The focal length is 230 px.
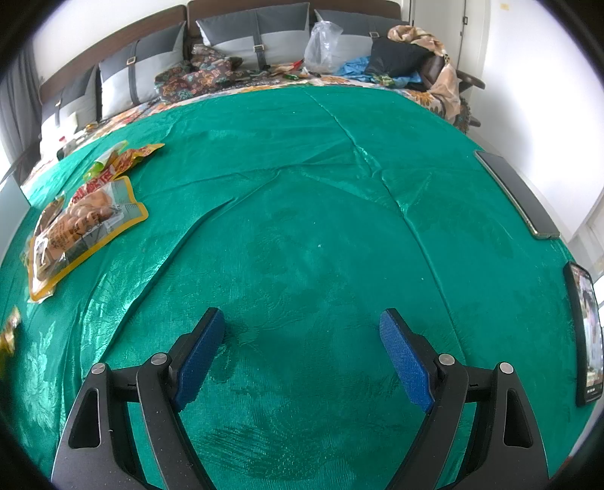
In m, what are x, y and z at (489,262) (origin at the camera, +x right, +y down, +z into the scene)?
(0.148, 0.010, 0.138)

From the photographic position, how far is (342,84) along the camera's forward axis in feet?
2.42

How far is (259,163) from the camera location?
0.21 m

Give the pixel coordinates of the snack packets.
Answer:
(83,219)

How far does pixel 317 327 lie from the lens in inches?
4.60

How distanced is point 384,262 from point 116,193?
9.71 inches

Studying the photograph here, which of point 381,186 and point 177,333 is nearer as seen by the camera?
point 177,333

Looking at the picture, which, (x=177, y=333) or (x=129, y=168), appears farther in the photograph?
(x=129, y=168)

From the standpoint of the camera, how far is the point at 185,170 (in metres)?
0.21

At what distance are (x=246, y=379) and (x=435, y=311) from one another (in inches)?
4.37

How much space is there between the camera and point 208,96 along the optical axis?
682 mm

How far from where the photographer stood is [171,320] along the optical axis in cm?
11.7

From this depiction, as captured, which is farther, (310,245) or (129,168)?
(129,168)

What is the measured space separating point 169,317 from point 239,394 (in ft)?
0.20

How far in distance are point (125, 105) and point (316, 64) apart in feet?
3.36

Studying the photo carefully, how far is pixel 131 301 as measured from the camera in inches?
4.86

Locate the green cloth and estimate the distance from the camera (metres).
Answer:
(302,189), 0.185 metres

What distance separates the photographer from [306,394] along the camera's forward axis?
0.314ft

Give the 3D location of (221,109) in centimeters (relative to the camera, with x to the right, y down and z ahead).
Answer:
(-13.7, -24.5, 33.9)

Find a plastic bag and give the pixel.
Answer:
(325, 45)
